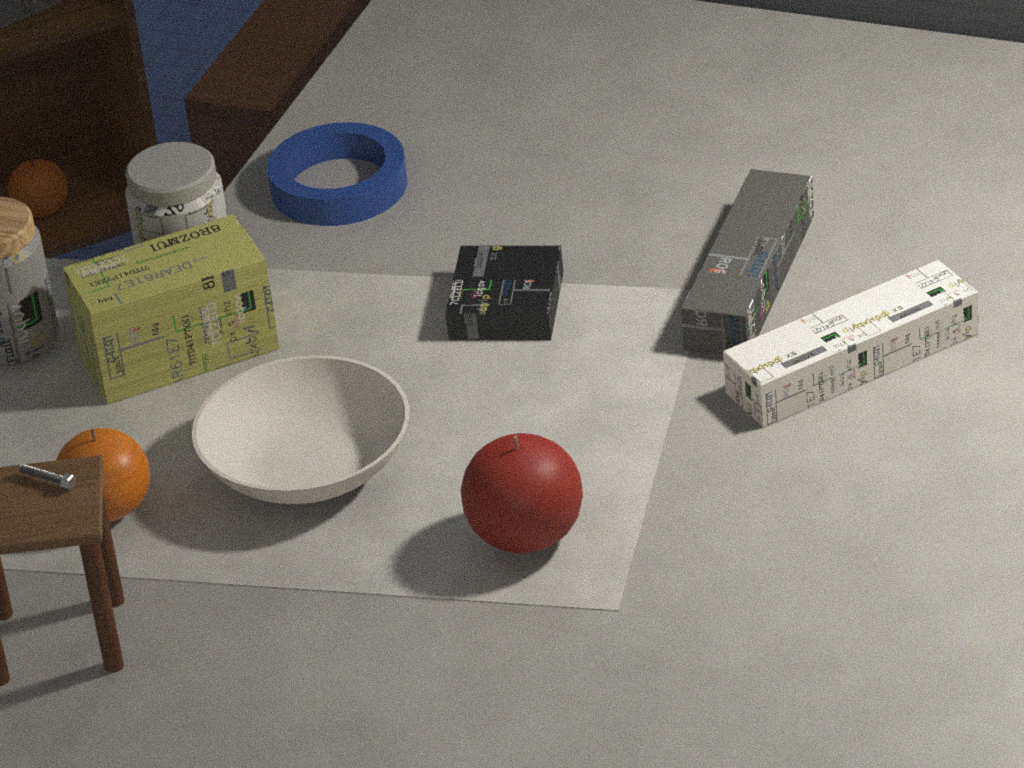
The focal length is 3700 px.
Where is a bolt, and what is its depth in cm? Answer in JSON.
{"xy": [49, 476], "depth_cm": 236.1}
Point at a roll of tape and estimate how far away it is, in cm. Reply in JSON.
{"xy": [342, 199], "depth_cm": 276.2}
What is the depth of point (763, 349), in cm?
254.4
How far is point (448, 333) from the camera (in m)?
2.642
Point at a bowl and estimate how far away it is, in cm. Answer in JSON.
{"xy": [301, 428], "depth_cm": 257.2}
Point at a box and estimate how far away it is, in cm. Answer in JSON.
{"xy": [505, 293], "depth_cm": 264.3}
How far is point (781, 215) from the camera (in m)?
2.669
